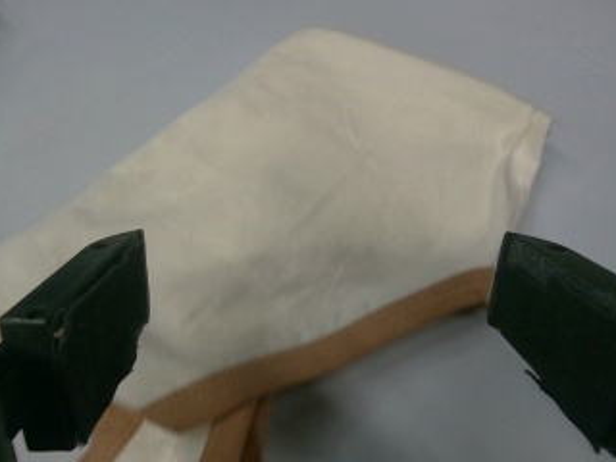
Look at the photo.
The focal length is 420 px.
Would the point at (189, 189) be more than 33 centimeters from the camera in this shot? no
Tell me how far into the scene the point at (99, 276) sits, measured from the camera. Close to 2.9 inches.
